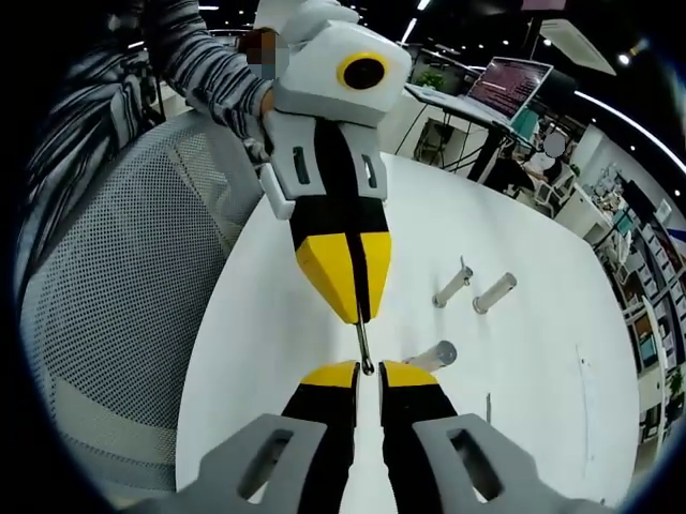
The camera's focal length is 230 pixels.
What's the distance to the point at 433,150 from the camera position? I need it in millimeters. Close to 2231 millimeters.
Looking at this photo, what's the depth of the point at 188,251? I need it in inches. 8 inches.
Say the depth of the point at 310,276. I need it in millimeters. Estimated at 111 millimeters.
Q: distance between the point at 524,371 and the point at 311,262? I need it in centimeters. Around 30 centimeters.
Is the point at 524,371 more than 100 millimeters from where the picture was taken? Yes
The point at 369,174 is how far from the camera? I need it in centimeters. About 14 centimeters from the camera.
